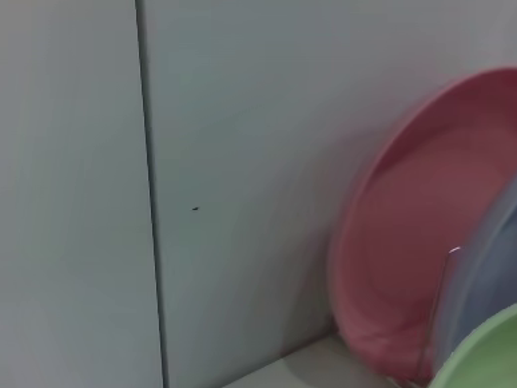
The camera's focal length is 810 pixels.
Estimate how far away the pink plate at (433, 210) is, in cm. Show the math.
Real size ≈ 18.0 cm
Edge pixels: (352, 350), (515, 69)
Size in pixels = √((515 − 352)² + (350 − 69)²) = 325 px
Distance = focal length × real size / size in pixels = 810 × 18.0 / 325 = 44.9 cm
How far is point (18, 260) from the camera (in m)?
0.39
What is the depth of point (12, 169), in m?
0.37
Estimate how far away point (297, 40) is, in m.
0.43
